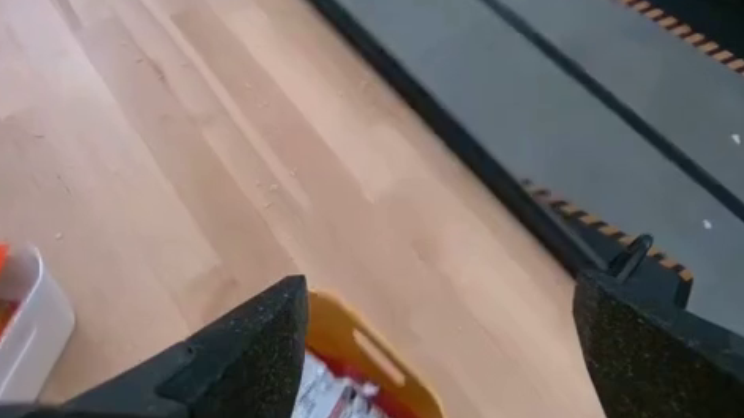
lateral move to align with the orange bin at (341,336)	Left: 4.5 cm.
fingertip plane to the orange bin	20.7 cm.
Image-frame vertical shift to point the fingers at the orange bin	Down.
